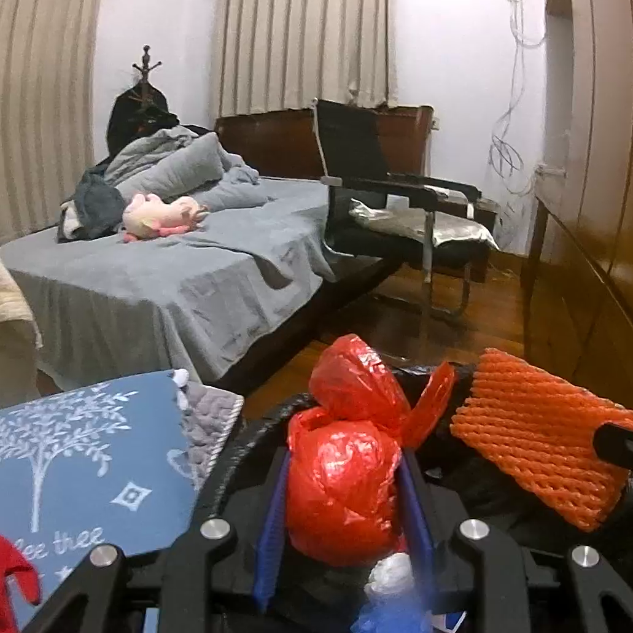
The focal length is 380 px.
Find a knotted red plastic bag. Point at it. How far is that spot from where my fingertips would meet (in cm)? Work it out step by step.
Where the fingertips would meet: pixel (344, 467), depth ≈ 13.1 cm
Knotted red plastic bag: pixel (344, 443), depth ≈ 11.2 cm
Ahead = object depth − fingertip depth = 11.2 − 13.1 = -1.9 cm
Right of the fingertips ≈ 0.0 cm
Down from the fingertips ≈ -1.2 cm
Distance = √(ahead² + right² + down²) = √((-1.9)² + 0.0² + (-1.2)²) = 2.2 cm
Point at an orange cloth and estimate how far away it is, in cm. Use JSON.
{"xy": [535, 424], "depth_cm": 19.6}
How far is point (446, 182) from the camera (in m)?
1.40
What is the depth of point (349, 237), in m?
1.27
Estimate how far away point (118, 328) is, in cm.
81.2
